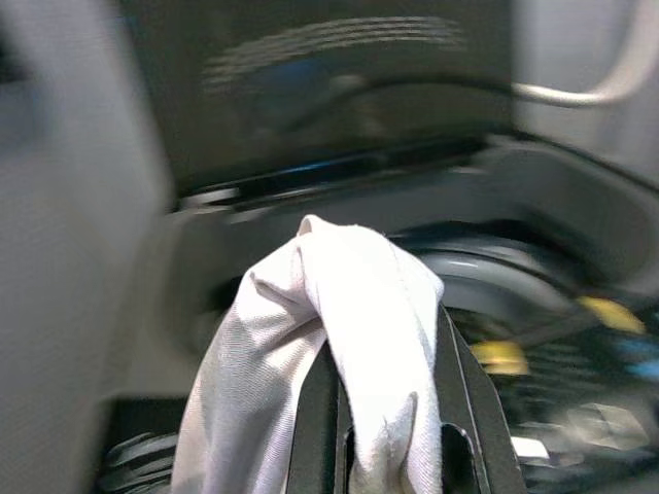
Tell me the distance from the camera to the spot at pixel (x=466, y=258). Answer in millimeters. A rough figure will do. Answer: 526
Which one is less deep in the scene, the spot at pixel (x=175, y=328) or the spot at pixel (x=356, y=407)? Answer: spot at pixel (x=356, y=407)
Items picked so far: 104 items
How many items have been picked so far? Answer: 104 items.
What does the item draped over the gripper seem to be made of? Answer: Woven fabric.
Distance of the spot at pixel (x=202, y=130) from the lens (millimeters)? A rough figure will do. Answer: 459
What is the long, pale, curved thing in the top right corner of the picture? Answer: It looks like a white cable or hose.
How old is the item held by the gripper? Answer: Can't tell from the photo.
